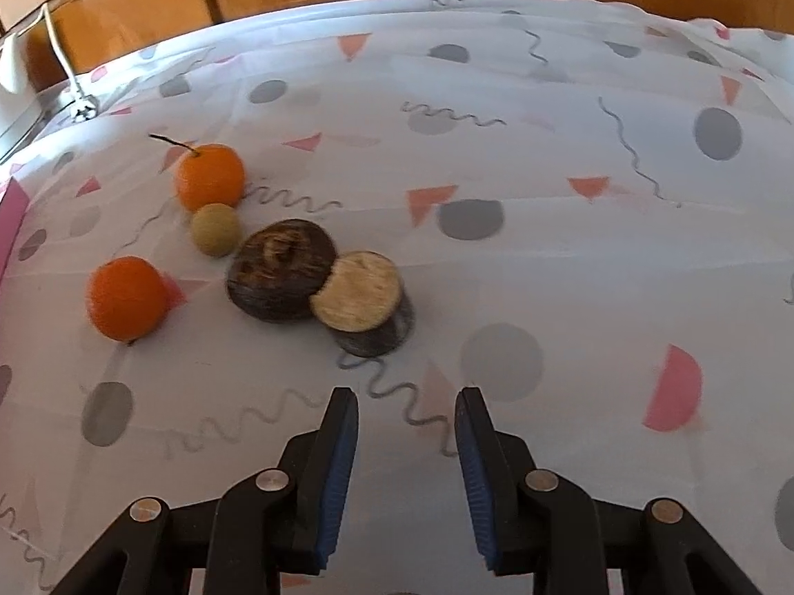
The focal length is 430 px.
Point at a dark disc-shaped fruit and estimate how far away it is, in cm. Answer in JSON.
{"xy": [280, 278], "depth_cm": 15.4}
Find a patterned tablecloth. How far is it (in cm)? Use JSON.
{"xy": [552, 149], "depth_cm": 21.9}
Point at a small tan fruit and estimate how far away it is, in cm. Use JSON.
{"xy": [216, 230], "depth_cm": 18.3}
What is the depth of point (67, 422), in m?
0.14
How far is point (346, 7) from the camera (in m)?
0.35
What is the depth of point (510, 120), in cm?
23.9
